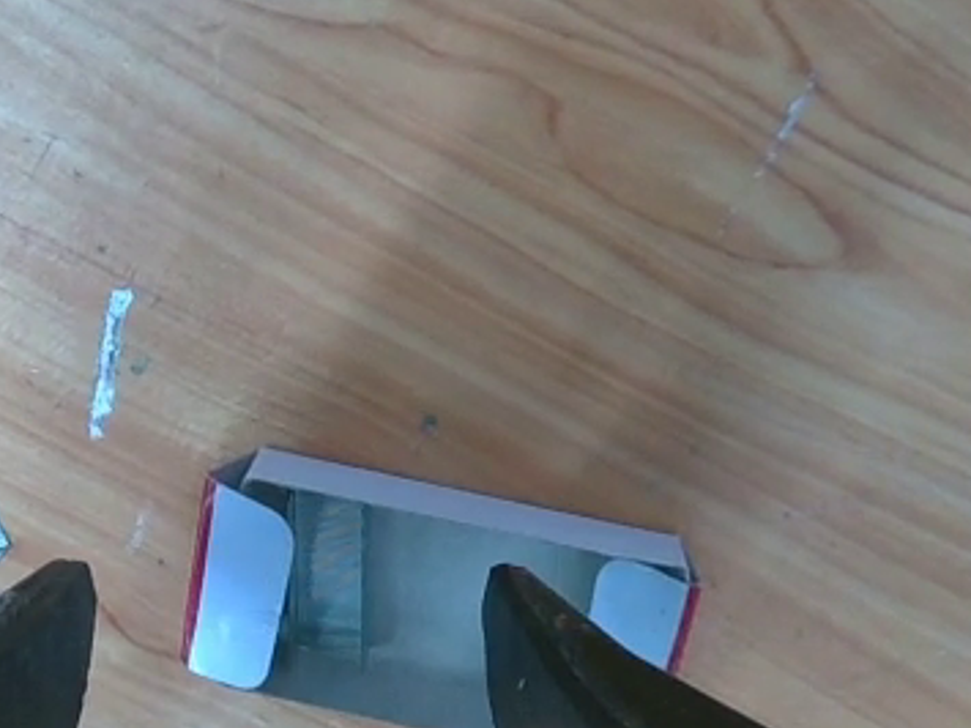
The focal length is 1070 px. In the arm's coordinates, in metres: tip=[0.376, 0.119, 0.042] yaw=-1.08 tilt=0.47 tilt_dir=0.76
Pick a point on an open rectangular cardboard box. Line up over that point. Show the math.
Open rectangular cardboard box: at (408, 595)
Going straight down, the gripper lands at: (299, 547)
Offset right in the image ~ 0.016 m
Offset up in the image ~ -0.012 m
Image right, in the arm's axes = (cos(yaw), sin(yaw)) = (cos(-1.08), sin(-1.08)) = (0.471, -0.882)
Image up, in the arm's axes = (-sin(yaw), cos(yaw)) = (0.882, 0.471)
Move = offset right * image right + offset up * image up = 0.016 * (0.471, -0.882) + (-0.012) * (0.882, 0.471) = (-0.003, -0.020) m
New position = tip + move = (0.376, 0.119) + (-0.003, -0.020) = (0.373, 0.099) m
Distance to move = sqrt((-0.003)**2 + (-0.020)**2) = 0.02022 m
Lined up already (within 0.02 m)? 0.02022 >= 0.02, so no
